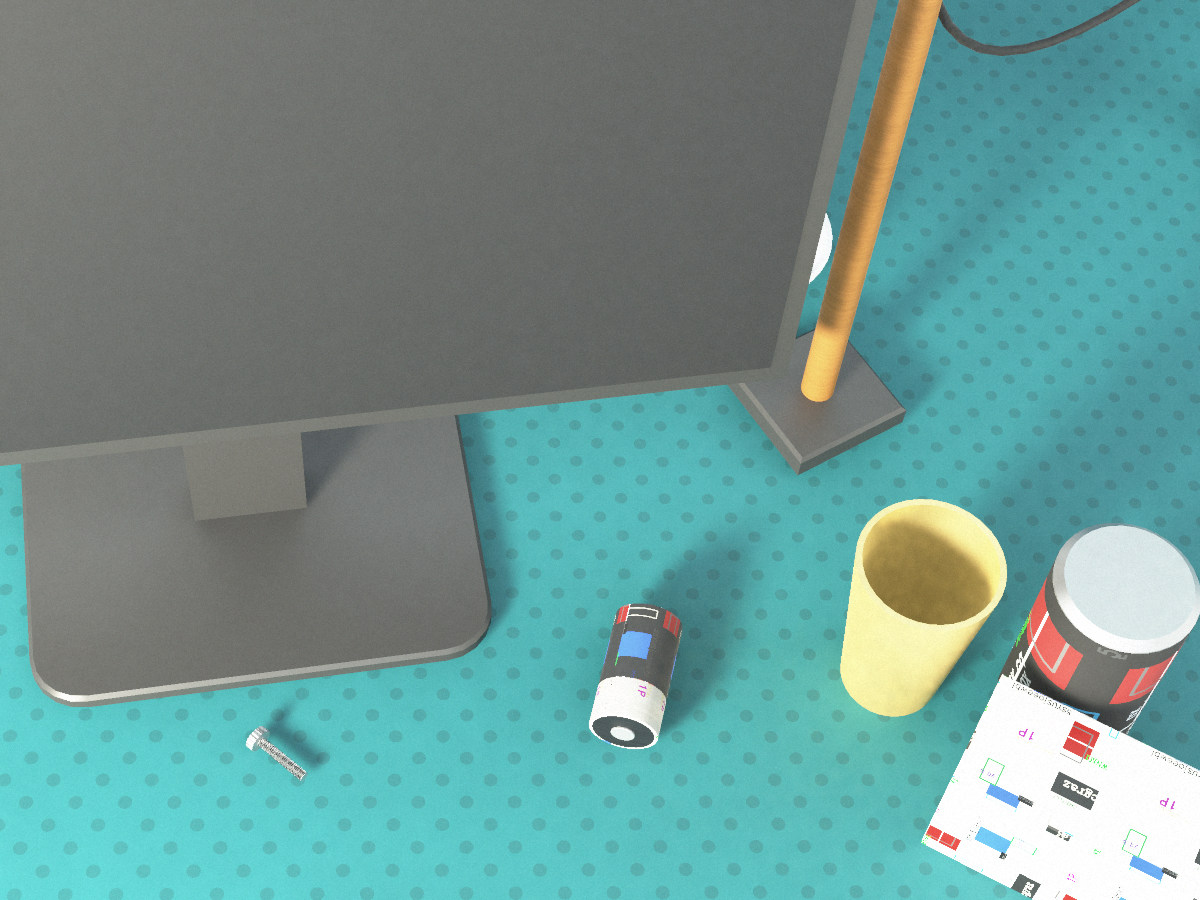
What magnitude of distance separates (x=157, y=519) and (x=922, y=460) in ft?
1.286

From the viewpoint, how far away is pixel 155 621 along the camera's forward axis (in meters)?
1.020

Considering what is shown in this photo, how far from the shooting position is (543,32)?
0.798 meters

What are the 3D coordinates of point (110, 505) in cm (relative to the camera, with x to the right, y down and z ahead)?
(-24.1, 2.7, 105.4)

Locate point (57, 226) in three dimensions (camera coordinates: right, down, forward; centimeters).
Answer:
(-21.3, -8.8, 83.9)

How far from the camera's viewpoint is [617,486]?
3.584 ft

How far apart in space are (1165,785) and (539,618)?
1.001 feet

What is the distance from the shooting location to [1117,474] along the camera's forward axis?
1.118 metres

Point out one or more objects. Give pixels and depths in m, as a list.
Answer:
- cup (923,585): 1.019 m
- monitor (364,285): 0.905 m

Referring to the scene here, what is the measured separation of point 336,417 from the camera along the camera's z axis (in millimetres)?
984

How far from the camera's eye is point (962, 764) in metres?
0.940

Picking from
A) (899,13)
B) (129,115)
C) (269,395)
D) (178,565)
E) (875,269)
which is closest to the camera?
(129,115)

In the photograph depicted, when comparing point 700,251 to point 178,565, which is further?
point 178,565

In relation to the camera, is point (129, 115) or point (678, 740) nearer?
point (129, 115)

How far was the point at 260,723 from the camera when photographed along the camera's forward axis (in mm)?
1006

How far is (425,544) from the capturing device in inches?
41.50

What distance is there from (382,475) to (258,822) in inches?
7.51

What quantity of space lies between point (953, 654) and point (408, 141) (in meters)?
0.346
